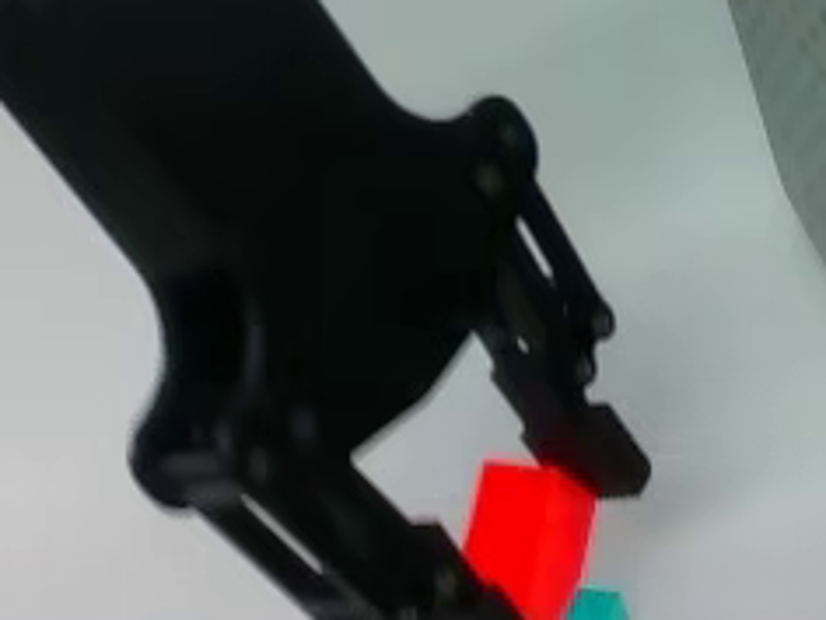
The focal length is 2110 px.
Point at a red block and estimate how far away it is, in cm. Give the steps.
Location: (530, 537)
Edges: (512, 603), (544, 463)
Span in the image = sqrt((544 - 512)^2 + (603 - 463)^2) = 144 px
Actual span ≈ 2.5 cm
Depth = focal length * actual span / span in the image = 2110 * 2.5 / 144 = 36.6 cm
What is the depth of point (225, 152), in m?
0.303
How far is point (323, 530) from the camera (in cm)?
32.4
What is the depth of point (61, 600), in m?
0.471
